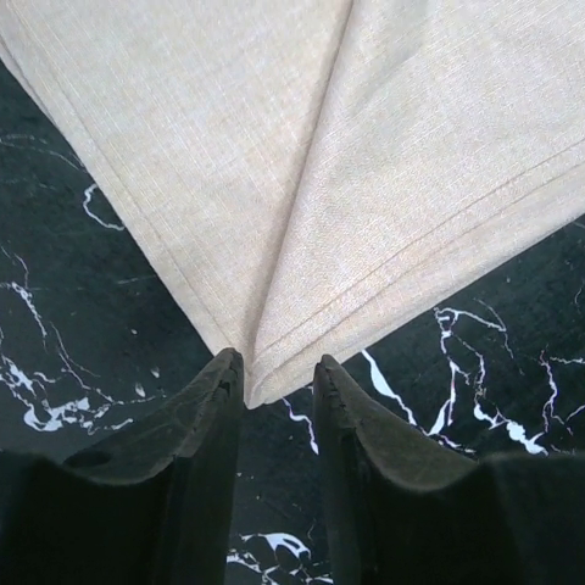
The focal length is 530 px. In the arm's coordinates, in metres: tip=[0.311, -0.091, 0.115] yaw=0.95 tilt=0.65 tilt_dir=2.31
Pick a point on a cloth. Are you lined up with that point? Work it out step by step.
Cloth: at (338, 146)
Going straight down, the gripper lands at: (245, 283)
Offset right in the picture ~ 0.042 m
Offset up in the picture ~ 0.062 m
Picture right, in the arm's axes = (cos(yaw), sin(yaw)) = (cos(0.95), sin(0.95)) = (0.582, 0.813)
Picture up, in the arm's axes = (-sin(yaw), cos(yaw)) = (-0.813, 0.582)
Move = offset right * picture right + offset up * picture up = 0.042 * (0.582, 0.813) + 0.062 * (-0.813, 0.582) = (-0.026, 0.070) m
Target = tip + move = (0.311, -0.091) + (-0.026, 0.070) = (0.285, -0.021) m
Length of the move = sqrt((-0.026)**2 + 0.070**2) = 0.075 m
Lined up (within 0.02 m)? 0.075 >= 0.02, so no
